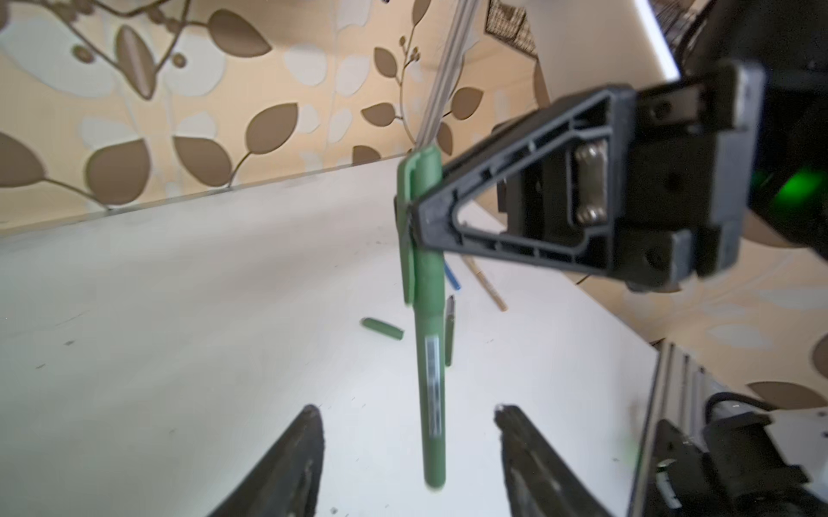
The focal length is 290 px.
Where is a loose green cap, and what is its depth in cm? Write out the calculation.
Location: (383, 329)
Edge pixels: (361, 319), (403, 335)
Size in the image = √((403 - 361)² + (335 - 319)²) = 45 px
Actual size ≈ 6.2 cm
Depth = focal length · actual size / size in the image = 290 · 6.2 / 45 = 40.0 cm
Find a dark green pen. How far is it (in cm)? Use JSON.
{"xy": [430, 358], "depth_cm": 11.3}
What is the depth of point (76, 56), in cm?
31.9
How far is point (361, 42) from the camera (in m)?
0.539
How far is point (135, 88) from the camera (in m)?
0.367
